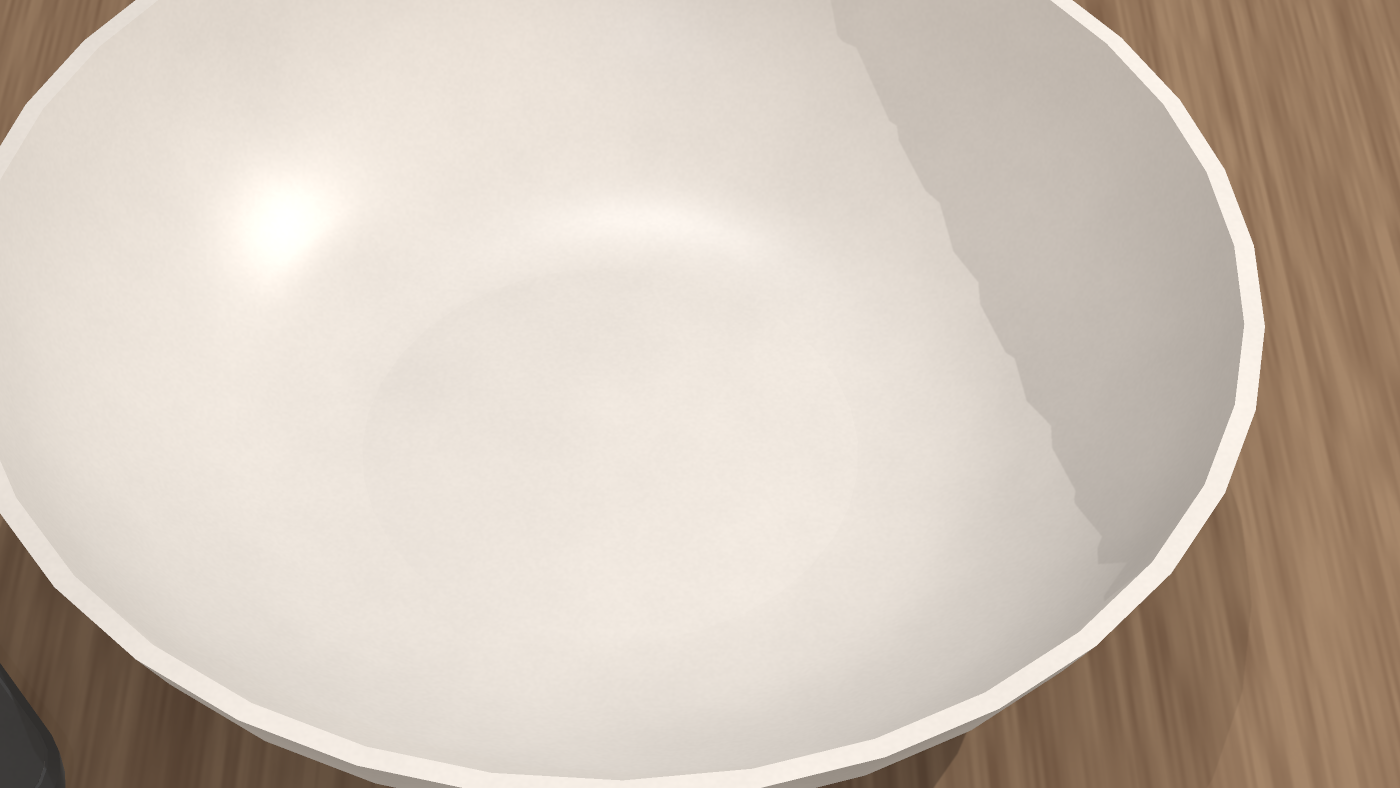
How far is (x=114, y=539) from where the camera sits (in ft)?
1.210

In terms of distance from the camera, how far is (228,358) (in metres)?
0.414

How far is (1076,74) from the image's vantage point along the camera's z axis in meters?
0.421

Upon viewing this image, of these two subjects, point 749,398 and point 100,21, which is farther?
point 100,21

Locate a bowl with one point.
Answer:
(615,371)

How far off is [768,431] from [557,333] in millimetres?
41

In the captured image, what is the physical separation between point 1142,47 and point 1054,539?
142 mm

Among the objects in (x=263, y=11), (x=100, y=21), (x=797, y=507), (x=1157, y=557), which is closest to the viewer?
(x=1157, y=557)

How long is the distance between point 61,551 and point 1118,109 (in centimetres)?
18.2

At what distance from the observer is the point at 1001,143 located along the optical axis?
1.413 ft

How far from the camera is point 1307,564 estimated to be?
40.6 centimetres

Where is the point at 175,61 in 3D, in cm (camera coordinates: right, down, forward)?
(-8.6, -5.5, 42.1)

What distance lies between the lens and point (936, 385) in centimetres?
42.1

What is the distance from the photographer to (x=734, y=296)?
0.436 metres

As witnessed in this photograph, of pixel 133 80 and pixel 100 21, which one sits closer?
pixel 133 80

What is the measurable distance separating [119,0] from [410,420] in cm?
12.7

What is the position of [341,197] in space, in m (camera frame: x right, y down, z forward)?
(-0.061, -0.034, 0.437)

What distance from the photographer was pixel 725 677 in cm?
38.2
